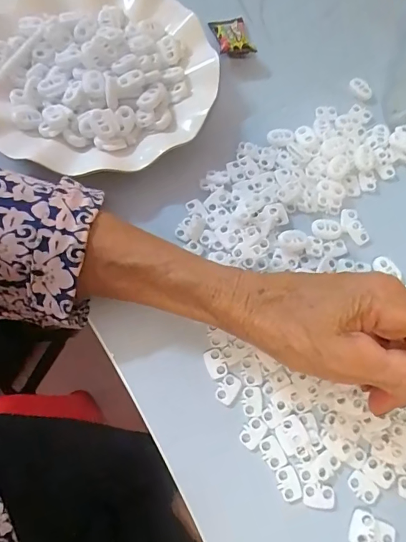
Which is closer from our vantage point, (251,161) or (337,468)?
(337,468)

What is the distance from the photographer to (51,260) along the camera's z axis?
0.246 m

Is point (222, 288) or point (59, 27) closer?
point (222, 288)

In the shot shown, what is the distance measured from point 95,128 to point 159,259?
0.128 metres

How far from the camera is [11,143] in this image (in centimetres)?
30.2

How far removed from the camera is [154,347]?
0.279 metres

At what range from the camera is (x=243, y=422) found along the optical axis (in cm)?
26.1

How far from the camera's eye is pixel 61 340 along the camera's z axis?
0.985 meters

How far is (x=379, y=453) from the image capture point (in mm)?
255

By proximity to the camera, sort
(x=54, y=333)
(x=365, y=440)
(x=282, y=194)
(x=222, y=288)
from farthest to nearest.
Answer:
(x=54, y=333) > (x=282, y=194) > (x=365, y=440) > (x=222, y=288)

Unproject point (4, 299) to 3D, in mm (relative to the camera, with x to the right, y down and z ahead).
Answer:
(-130, 18, 280)

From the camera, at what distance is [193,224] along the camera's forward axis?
30.9cm

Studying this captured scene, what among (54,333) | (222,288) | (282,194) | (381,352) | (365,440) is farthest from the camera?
(54,333)

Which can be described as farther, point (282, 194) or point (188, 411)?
point (282, 194)

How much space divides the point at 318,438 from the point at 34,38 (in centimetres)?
36.2

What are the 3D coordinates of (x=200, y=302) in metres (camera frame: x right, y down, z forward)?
(-0.001, 0.018, 0.241)

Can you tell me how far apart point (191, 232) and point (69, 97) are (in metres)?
0.136

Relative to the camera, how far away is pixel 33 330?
97.7 centimetres

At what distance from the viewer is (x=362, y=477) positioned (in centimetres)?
25.1

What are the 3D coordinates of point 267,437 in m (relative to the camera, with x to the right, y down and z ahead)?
(0.039, 0.101, 0.258)

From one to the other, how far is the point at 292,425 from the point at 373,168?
206 millimetres

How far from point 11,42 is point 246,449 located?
13.50 inches

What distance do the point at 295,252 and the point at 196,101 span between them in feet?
0.465
